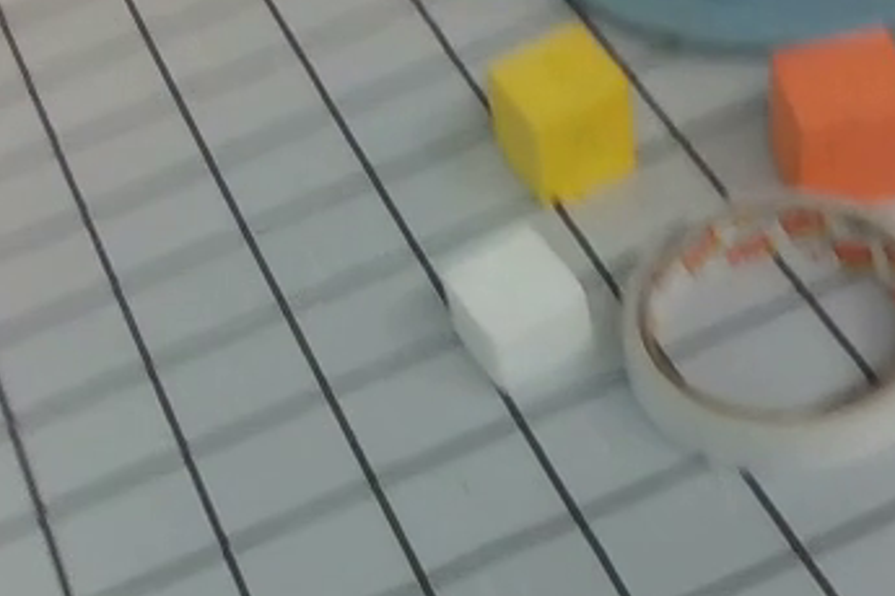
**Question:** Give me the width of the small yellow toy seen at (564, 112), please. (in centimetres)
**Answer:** Best guess: 4.9 centimetres.

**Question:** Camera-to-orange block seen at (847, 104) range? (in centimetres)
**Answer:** It's roughly 47.8 centimetres from the lens.

